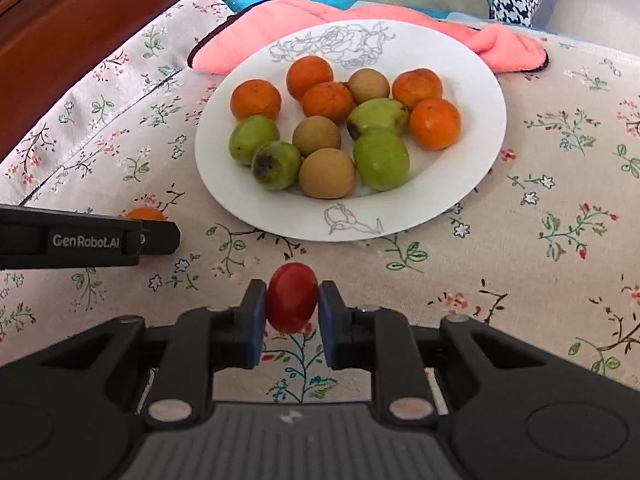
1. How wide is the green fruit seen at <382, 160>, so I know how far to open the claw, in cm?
I'd say 2.8 centimetres.
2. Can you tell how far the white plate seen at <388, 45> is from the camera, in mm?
294 millimetres, roughly.
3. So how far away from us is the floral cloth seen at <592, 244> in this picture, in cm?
It's roughly 17.2 centimetres from the lens.
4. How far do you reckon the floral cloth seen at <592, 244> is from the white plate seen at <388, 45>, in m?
Looks like 0.204 metres.
